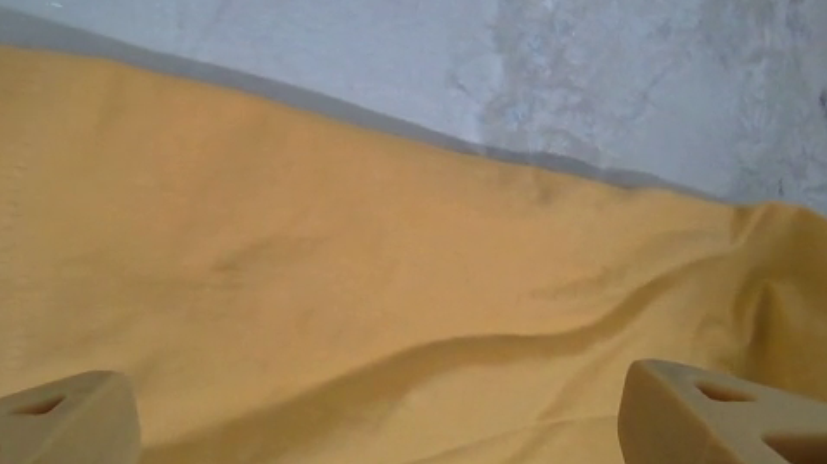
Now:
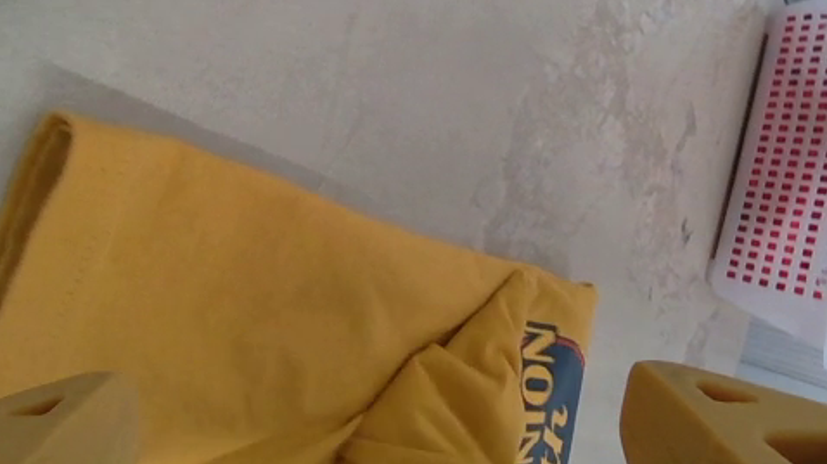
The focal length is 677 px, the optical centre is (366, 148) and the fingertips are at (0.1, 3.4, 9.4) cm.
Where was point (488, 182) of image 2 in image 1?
[471, 57]
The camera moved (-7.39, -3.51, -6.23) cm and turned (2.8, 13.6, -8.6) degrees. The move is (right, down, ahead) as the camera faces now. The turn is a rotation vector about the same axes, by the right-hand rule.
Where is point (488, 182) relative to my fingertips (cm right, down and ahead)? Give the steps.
In image 1: (471, 57)
Lens distortion: small
Without the rotation = (471, 57) rotated by (-2.8, -13.6, 8.6) degrees = (320, 96)
Disparity in x = 320 - 488 = -168 px
Pixels from centre = 320 - 366 = -46 px
Depth = (focal length * move right - pixels from centre * move ahead) / disparity = (677 * (-7.39) - (-46) * (-6.23)) / (-168) = (-5003.03 - 286.58) / (-168) = -5289.61 / (-168) = 31.5 cm
Right of the camera = (x - centre x) * depth / focal length = (488 - 366) * 31.5 / 677 = 5.7 cm
Down from the camera = (y - centre y) * depth / focal length = (182 - 148) * 31.5 / 677 = 1.6 cm
Offset = (right, down, depth) - fingertips = (5.7, 1.6, 31.5) - (0.1, 3.4, 9.4) = (5.6, -1.8, 22.1) cm
Between the fingers? no
